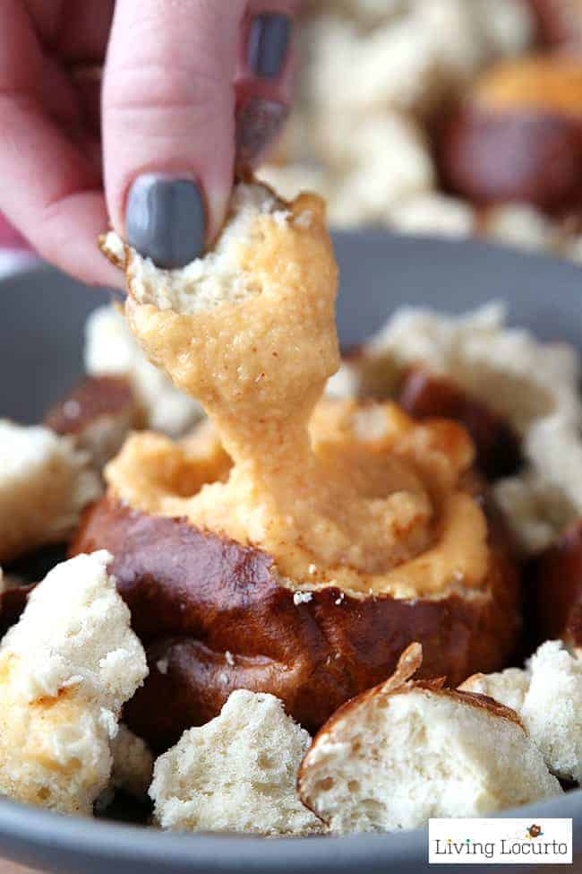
**Question:** Judging by the image, how wide do you think the soft white bread at column 419, row 757 is, in mm?
**Answer:** 38

